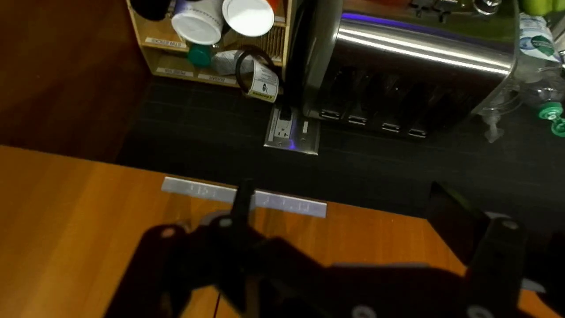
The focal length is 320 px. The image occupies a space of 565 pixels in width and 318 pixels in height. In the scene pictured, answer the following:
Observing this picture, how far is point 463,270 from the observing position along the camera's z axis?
28.5cm

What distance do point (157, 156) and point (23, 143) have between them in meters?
0.247

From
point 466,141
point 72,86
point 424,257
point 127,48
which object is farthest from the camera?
point 466,141

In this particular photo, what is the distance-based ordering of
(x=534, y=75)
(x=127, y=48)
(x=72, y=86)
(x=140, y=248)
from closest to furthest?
(x=140, y=248) < (x=72, y=86) < (x=534, y=75) < (x=127, y=48)

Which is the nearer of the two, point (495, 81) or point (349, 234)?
point (349, 234)

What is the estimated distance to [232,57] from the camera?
0.619m

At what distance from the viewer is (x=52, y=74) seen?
1.456 ft

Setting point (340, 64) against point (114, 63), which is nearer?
point (340, 64)

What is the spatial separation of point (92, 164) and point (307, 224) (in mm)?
218

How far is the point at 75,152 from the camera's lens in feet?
1.709

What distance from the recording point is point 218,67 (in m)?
0.647

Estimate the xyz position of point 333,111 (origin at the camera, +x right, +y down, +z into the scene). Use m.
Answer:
(0.098, -0.092, 0.620)

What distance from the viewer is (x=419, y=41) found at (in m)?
0.477

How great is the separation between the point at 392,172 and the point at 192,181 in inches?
18.47

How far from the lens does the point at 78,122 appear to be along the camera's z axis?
20.29 inches

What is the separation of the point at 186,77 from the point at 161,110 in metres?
0.089

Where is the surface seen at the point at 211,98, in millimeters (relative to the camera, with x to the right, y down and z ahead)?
(-160, -135, 721)

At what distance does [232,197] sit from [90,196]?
0.133 m

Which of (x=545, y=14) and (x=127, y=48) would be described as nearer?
(x=545, y=14)

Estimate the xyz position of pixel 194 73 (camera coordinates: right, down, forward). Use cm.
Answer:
(-19.1, -18.4, 70.2)

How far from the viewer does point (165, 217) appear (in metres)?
0.297

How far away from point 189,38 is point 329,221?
39.5 centimetres

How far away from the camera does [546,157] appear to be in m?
0.691
